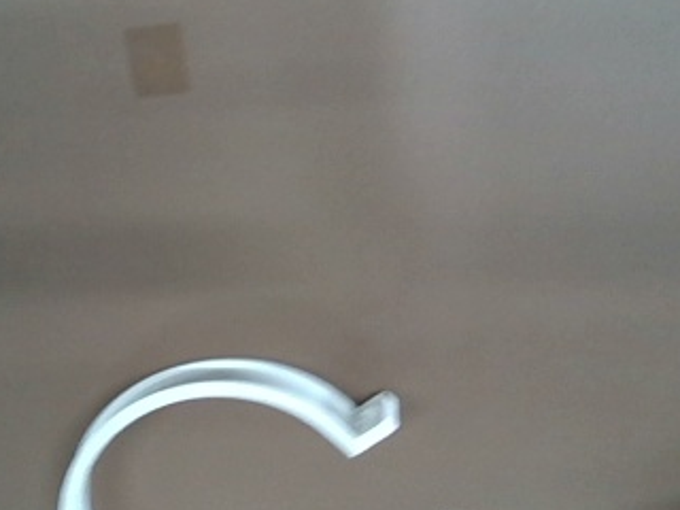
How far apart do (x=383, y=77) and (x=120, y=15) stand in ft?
0.377

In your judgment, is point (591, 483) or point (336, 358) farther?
point (591, 483)

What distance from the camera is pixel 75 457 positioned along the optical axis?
1.323 feet

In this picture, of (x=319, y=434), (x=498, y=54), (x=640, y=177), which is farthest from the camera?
(x=319, y=434)

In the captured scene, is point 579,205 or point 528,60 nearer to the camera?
point 528,60

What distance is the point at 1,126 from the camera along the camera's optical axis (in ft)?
1.136

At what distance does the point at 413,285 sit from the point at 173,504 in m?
0.166

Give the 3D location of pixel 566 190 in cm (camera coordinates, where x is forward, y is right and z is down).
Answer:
(37.9, 10.0, -2.9)

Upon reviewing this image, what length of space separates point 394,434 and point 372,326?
6.0cm

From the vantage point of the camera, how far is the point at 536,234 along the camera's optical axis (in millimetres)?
385

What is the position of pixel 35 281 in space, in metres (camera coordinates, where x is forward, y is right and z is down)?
(0.372, -0.142, 0.012)

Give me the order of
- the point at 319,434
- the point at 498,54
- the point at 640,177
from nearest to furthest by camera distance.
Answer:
the point at 498,54 → the point at 640,177 → the point at 319,434

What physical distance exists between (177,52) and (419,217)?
13.0 cm

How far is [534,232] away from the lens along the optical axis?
38.5 cm

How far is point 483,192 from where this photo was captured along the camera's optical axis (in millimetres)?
376

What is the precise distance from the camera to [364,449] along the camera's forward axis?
1.292 feet

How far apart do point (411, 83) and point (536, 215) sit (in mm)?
84

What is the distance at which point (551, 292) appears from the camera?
0.395 meters

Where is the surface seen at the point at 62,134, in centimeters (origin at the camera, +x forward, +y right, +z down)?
(35.0, -12.2, -5.3)

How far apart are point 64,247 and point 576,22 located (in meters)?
0.245

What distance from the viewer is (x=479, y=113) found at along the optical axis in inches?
14.34

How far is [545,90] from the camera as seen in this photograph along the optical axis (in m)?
0.363
